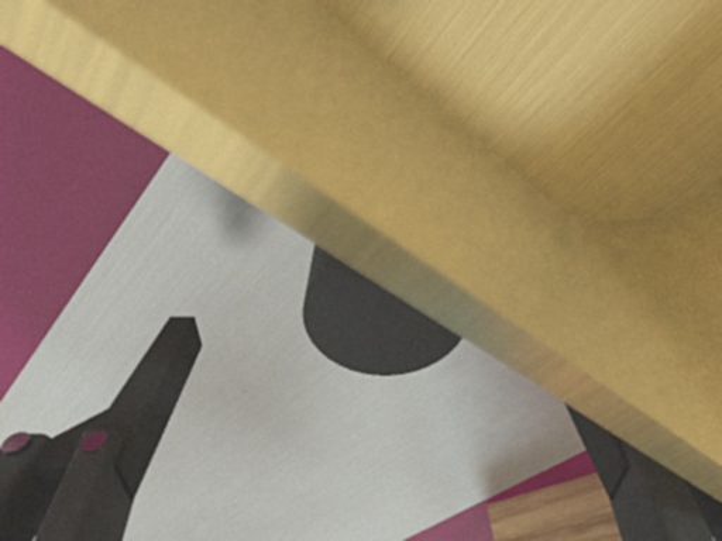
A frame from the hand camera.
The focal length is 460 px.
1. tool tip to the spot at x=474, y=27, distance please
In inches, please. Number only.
3.1
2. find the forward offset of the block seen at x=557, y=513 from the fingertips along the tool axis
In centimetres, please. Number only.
2.1
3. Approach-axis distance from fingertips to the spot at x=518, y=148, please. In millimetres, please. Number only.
23
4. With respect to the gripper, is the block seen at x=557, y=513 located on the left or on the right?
right
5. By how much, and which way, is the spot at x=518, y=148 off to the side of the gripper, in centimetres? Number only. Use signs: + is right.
+3.9
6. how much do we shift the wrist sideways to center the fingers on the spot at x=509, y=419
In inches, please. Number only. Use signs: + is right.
+2.3
